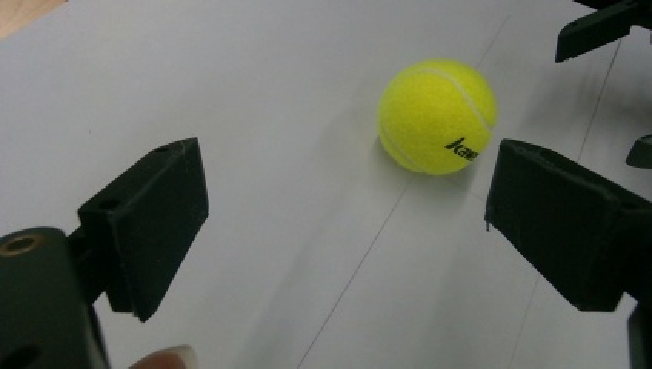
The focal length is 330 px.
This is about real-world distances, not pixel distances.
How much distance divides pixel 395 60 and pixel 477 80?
102 mm

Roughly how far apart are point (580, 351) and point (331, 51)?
249 mm

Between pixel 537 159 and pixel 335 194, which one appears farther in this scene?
pixel 335 194

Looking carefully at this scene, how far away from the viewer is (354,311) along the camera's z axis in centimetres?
17.5

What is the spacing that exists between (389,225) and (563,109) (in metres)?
0.175

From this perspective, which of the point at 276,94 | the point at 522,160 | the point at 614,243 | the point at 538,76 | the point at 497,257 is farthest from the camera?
the point at 538,76

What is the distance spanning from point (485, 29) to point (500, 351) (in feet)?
0.830

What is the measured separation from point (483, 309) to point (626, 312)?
0.085m

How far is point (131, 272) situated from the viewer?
0.217ft

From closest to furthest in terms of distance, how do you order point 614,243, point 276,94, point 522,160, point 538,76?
point 614,243 < point 522,160 < point 276,94 < point 538,76

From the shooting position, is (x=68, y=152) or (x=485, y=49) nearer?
(x=68, y=152)

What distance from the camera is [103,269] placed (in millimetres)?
66

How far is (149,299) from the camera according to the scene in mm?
71

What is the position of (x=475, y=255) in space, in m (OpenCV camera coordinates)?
(0.089, 0.043, 0.196)

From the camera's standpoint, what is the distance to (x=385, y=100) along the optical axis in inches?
7.42

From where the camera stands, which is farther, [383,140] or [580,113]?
[580,113]

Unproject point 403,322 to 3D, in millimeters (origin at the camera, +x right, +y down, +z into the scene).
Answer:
(42, 73, 175)

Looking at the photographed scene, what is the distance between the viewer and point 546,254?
0.253ft

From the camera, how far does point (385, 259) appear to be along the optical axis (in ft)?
0.622

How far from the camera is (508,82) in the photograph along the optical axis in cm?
26.2

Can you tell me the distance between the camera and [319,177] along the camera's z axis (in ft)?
0.687

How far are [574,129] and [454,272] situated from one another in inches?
6.10

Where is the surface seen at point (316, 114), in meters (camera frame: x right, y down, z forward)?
(-0.006, -0.048, 0.232)
